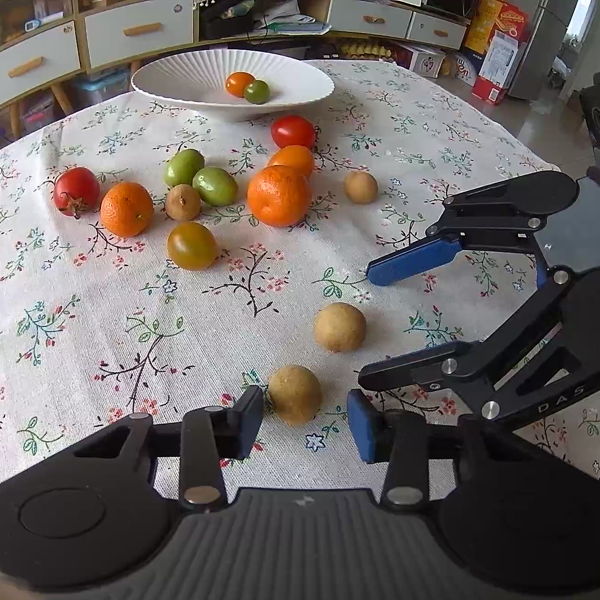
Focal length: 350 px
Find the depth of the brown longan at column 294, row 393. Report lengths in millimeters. The depth is 149 mm.
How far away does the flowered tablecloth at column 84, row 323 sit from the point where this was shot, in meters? 0.172 m, roughly.
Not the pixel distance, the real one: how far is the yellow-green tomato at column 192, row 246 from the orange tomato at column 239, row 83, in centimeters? Somewhere around 23.5 cm.
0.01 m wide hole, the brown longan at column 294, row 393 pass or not No.
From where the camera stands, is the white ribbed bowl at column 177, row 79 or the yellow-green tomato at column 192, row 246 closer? the yellow-green tomato
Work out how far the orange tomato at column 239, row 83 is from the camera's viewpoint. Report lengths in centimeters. Somewhere near 29.8 cm.
